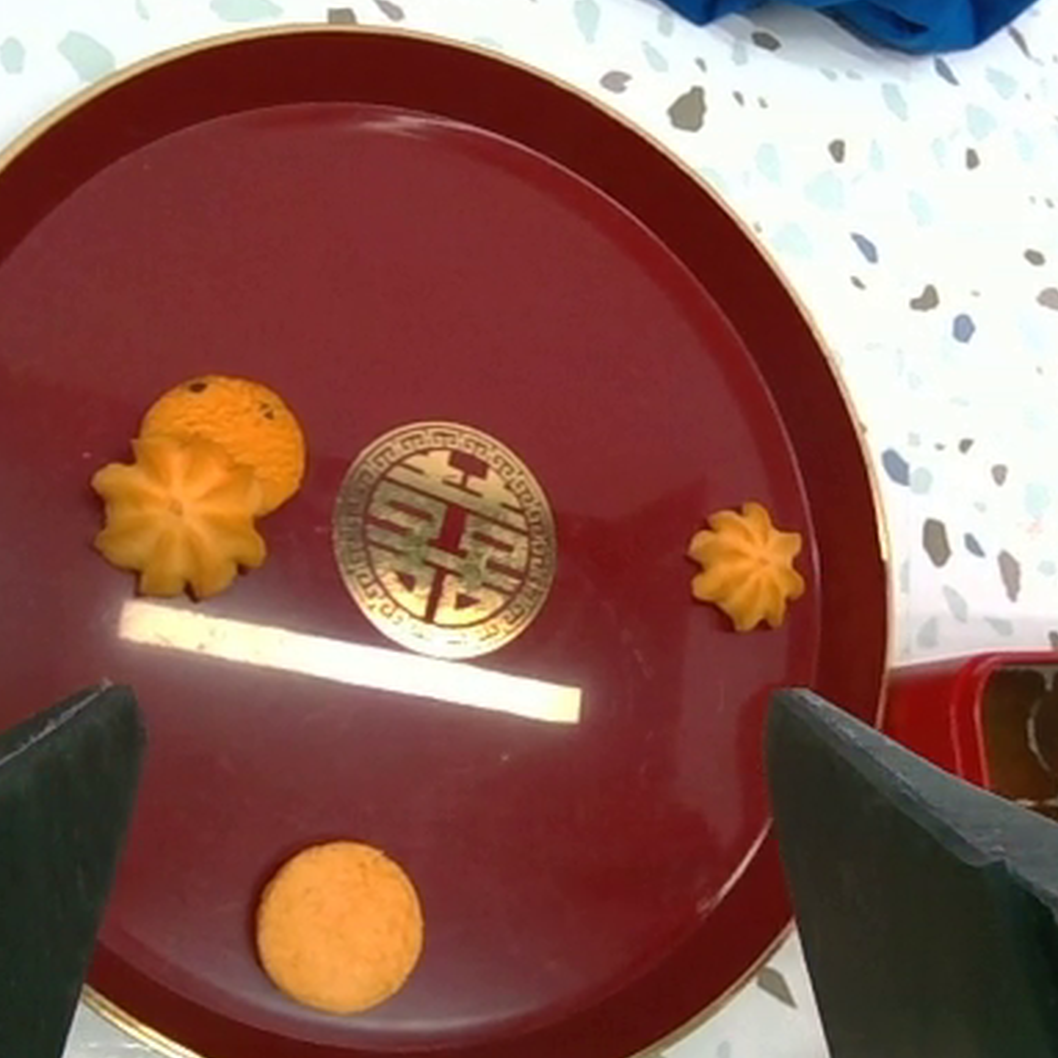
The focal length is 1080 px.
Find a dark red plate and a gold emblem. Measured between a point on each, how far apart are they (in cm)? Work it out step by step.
Dark red plate: at (396, 227), depth: about 33.3 cm
Gold emblem: at (446, 545), depth: about 31.6 cm
Offset across the image: about 9.9 cm
Depth offset = 33.3 - 31.6 = 1.7 cm
Total distance = sqrt(offset across the image^2 + depth offset^2) = sqrt(9.9^2 + 1.7^2) = 10.0 cm
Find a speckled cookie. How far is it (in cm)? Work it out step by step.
Position in the image: (341, 918)
Opposite edges: (339, 843), (339, 1012)
Size in pixels = 1012 - 843 = 169 px
True size: about 4.1 cm
Depth = focal length * true size / size in pixels = 1080 * 4.1 / 169 = 26.2 cm
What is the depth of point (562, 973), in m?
0.30
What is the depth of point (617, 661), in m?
0.33
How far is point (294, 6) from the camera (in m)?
0.34
